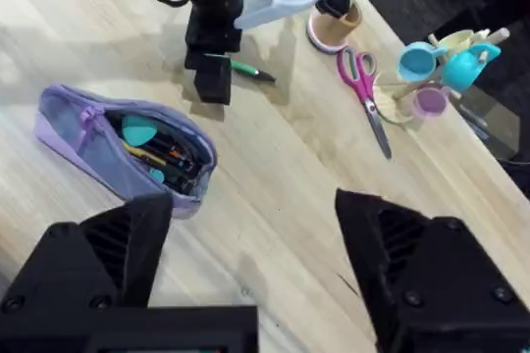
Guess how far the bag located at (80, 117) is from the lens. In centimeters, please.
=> Roughly 38.3cm.
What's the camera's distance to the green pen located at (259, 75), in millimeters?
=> The green pen located at (259, 75) sits about 558mm away.
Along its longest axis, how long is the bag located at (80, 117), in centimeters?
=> Best guess, 21.3cm.
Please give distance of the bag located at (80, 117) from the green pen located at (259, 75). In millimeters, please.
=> Straight line: 277mm.
